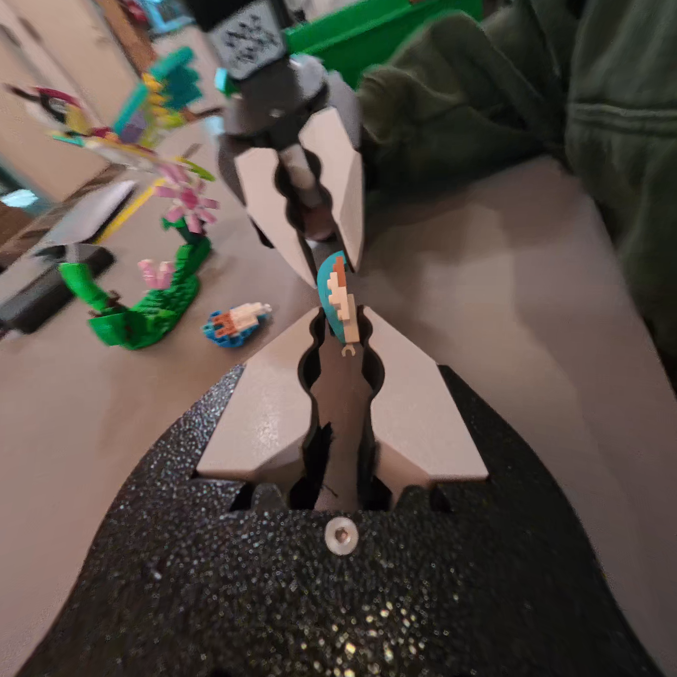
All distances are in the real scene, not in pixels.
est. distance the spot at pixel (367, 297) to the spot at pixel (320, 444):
11.2 cm
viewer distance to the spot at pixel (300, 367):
9.4 cm
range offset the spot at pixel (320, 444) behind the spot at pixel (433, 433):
9.0 cm
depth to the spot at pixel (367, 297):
21.8 cm
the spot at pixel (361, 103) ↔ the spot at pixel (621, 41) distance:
15.0 cm
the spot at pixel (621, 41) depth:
14.0 cm
